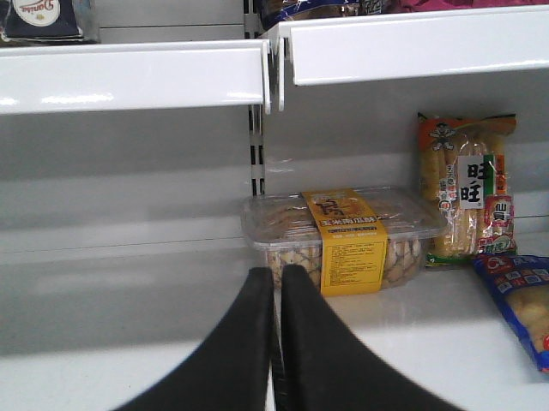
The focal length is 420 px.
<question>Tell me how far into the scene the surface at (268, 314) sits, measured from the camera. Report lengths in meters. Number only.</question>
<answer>0.09</answer>
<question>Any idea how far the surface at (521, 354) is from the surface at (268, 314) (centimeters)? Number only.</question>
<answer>42</answer>
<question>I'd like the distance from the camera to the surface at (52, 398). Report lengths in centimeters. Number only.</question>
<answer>39</answer>
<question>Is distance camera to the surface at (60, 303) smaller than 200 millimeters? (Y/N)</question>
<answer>N</answer>
